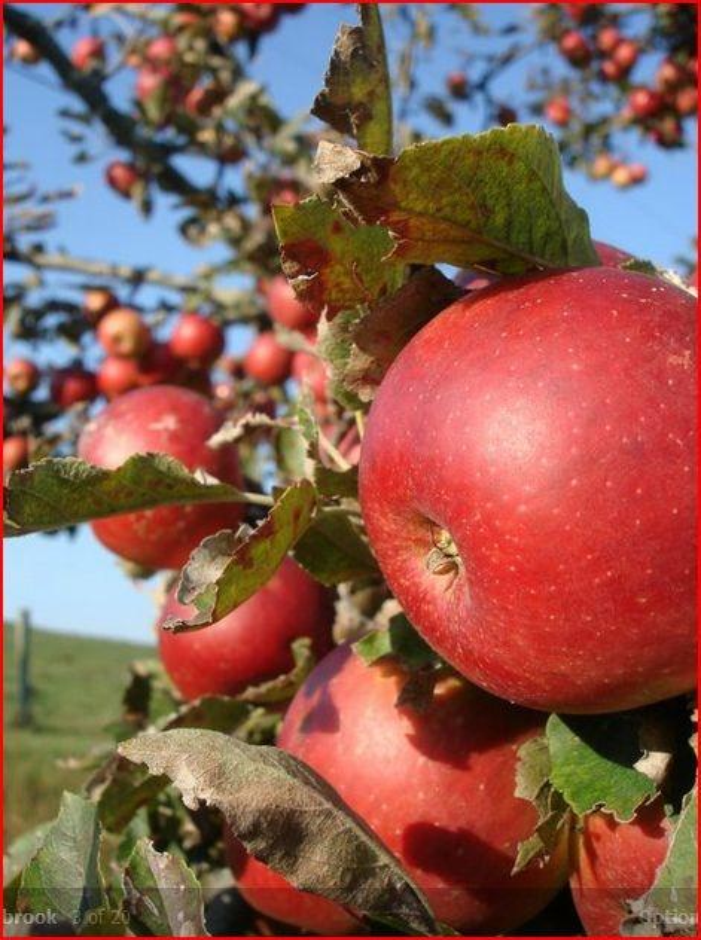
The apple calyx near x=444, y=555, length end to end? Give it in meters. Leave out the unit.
0.014
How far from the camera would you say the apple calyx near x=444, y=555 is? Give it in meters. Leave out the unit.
0.365
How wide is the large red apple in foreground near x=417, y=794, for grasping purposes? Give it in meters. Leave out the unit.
0.075
